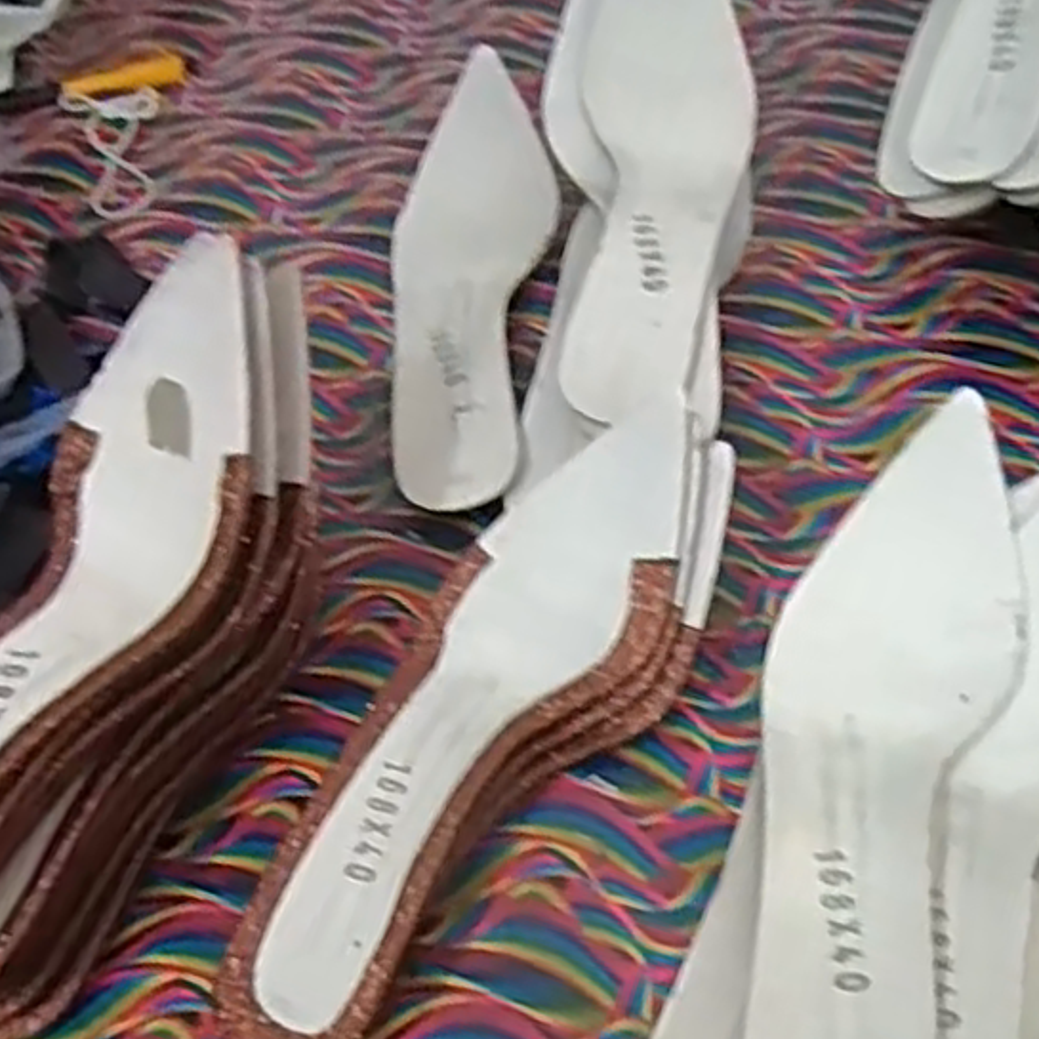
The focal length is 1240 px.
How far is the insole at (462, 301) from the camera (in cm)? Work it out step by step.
Edge pixels: (501, 60), (424, 511)
Physical size ≈ 20.9 cm
Apparent size = √((501 - 424)² + (511 - 60)²) = 458 px
Depth = focal length · physical size / apparent size = 1240 · 20.9 / 458 = 56.6 cm
